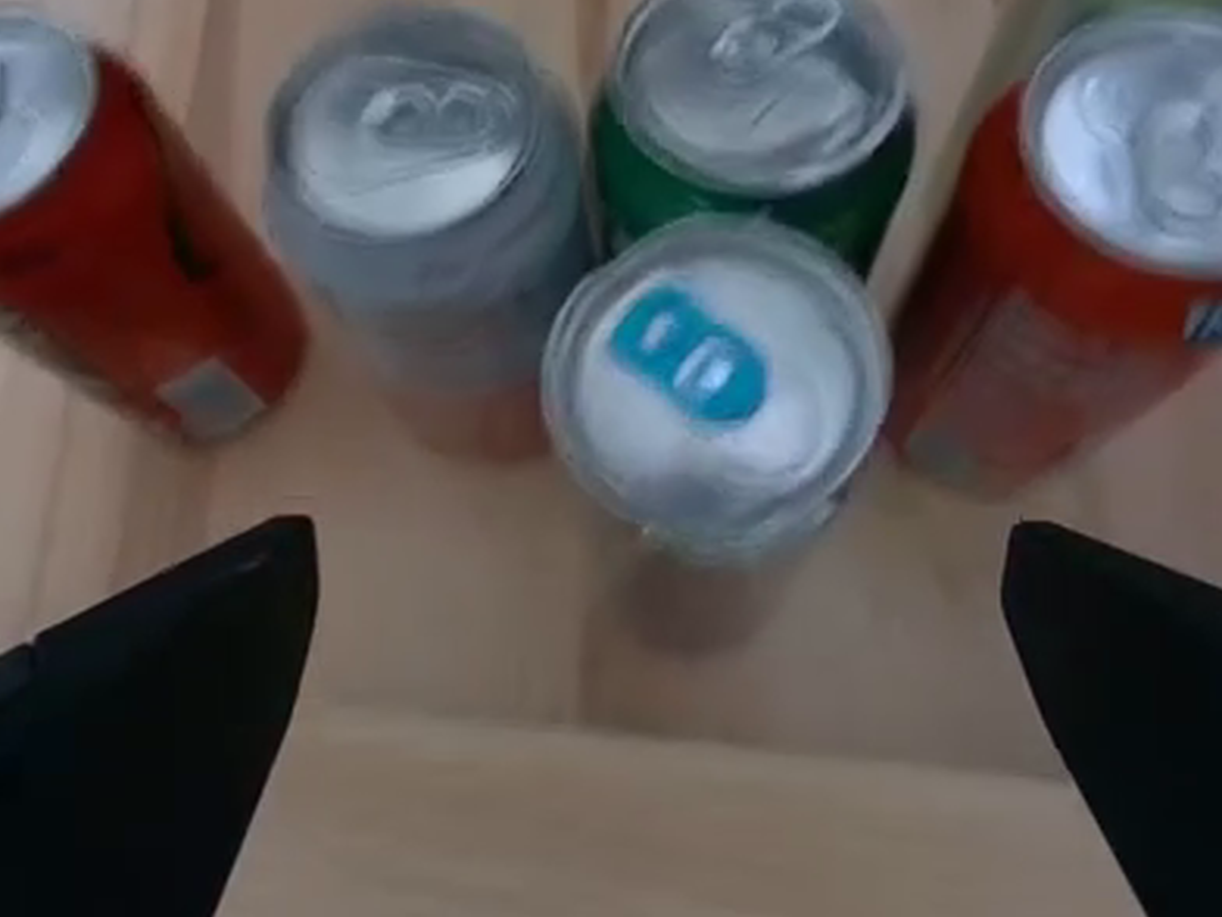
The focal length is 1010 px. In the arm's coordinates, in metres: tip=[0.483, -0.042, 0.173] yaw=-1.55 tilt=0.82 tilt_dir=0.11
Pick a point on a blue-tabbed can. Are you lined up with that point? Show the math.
Blue-tabbed can: pixel (712, 388)
Going straight down, the gripper lands at: (685, 741)
Gap right in the picture ≈ 0.007 m
Gap up in the picture ≈ 0.039 m
Picture right, in the arm's axes = (cos(yaw), sin(yaw)) = (cos(-1.55), sin(-1.55)) = (0.021, -1.000)
Picture up, in the arm's axes = (-sin(yaw), cos(yaw)) = (1.000, 0.021)
Move = gap right × picture right + gap up × picture up = 0.007 × (0.021, -1.000) + 0.039 × (1.000, 0.021) = (0.039, -0.006) m
Target = tip + move = (0.483, -0.042) + (0.039, -0.006) = (0.522, -0.048) m
Distance to move = √(0.039² + (-0.006)²) = 0.039 m
Lined up (within 0.02 m)? 0.039 ≥ 0.02, so no
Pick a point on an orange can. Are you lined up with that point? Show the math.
Orange can: pixel (1123, 219)
Going straight down, the gripper lands at: (685, 741)
Gap right in the picture ≈ 0.080 m
Gap up in the picture ≈ 0.071 m
Picture right, in the arm's axes = (cos(yaw), sin(yaw)) = (cos(-1.55), sin(-1.55)) = (0.021, -1.000)
Picture up, in the arm's axes = (-sin(yaw), cos(yaw)) = (1.000, 0.021)
Move = gap right × picture right + gap up × picture up = 0.080 × (0.021, -1.000) + 0.071 × (1.000, 0.021) = (0.073, -0.079) m
Target = tip + move = (0.483, -0.042) + (0.073, -0.079) = (0.556, -0.121) m
Distance to move = √(0.073² + (-0.079)²) = 0.108 m
Lined up (within 0.02 m)? 0.108 ≥ 0.02, so no
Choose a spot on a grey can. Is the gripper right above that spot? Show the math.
Grey can: pixel (425, 169)
Going straight down, the gripper lands at: (685, 741)
Gap right in the picture ≈ -0.044 m
Gap up in the picture ≈ 0.093 m
Picture right, in the arm's axes = (cos(yaw), sin(yaw)) = (cos(-1.55), sin(-1.55)) = (0.021, -1.000)
Picture up, in the arm's axes = (-sin(yaw), cos(yaw)) = (1.000, 0.021)
Move = gap right × picture right + gap up × picture up = -0.044 × (0.021, -1.000) + 0.093 × (1.000, 0.021) = (0.092, 0.046) m
Target = tip + move = (0.483, -0.042) + (0.092, 0.046) = (0.575, 0.004) m
Distance to move = √(0.092² + 0.046²) = 0.103 m
Lined up (within 0.02 m)? 0.103 ≥ 0.02, so no
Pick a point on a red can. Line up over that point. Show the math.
Red can: pixel (45, 198)
Going straight down, the gripper lands at: (685, 741)
Gap right in the picture ≈ -0.120 m
Gap up in the picture ≈ 0.093 m
Picture right, in the arm's axes = (cos(yaw), sin(yaw)) = (cos(-1.55), sin(-1.55)) = (0.021, -1.000)
Picture up, in the arm's axes = (-sin(yaw), cos(yaw)) = (1.000, 0.021)
Move = gap right × picture right + gap up × picture up = -0.120 × (0.021, -1.000) + 0.093 × (1.000, 0.021) = (0.090, 0.122) m
Target = tip + move = (0.483, -0.042) + (0.090, 0.122) = (0.573, 0.080) m
Distance to move = √(0.090² + 0.122²) = 0.152 m
Already lined up (within 0.02 m)? 0.152 ≥ 0.02, so no
